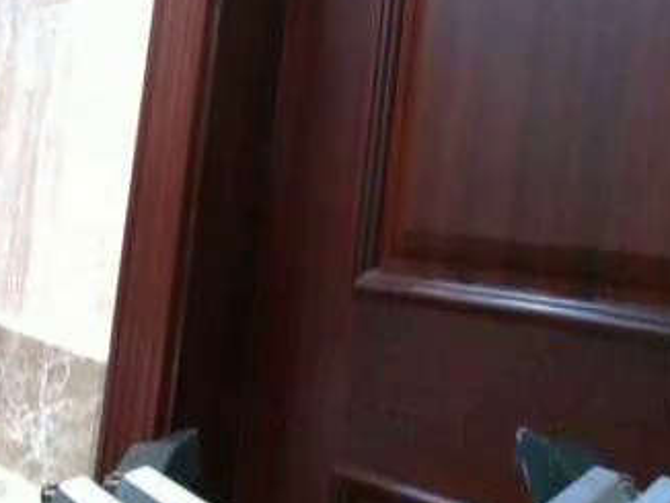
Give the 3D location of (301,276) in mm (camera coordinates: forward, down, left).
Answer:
(671, 17, 34)

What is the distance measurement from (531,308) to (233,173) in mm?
300

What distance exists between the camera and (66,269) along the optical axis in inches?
28.43

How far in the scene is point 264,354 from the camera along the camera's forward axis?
2.241ft

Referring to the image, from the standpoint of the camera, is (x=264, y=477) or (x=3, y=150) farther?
(x=3, y=150)

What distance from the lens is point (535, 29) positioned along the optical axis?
1.859 feet

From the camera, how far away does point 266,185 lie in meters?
0.701

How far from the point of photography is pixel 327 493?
62.4cm

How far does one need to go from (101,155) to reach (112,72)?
6.9cm

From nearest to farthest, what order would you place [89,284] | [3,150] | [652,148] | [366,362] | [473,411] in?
[652,148] → [473,411] → [366,362] → [89,284] → [3,150]

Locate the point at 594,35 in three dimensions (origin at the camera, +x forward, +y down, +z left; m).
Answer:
(0.539, -0.131, -0.208)

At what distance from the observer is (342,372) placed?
63.2cm

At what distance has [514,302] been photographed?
0.548 meters

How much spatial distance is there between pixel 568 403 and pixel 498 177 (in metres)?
0.150

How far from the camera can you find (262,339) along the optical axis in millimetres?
687

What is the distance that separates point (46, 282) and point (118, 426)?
0.193 metres

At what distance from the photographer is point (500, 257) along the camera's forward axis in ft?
1.847

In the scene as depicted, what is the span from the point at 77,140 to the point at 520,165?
1.578ft

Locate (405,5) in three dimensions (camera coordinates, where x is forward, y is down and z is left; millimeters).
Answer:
(642, -179, -68)

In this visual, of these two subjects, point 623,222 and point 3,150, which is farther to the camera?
point 3,150

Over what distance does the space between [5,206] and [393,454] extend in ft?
1.734

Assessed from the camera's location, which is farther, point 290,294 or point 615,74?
point 290,294

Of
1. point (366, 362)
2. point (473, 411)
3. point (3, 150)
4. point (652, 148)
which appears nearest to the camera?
point (652, 148)
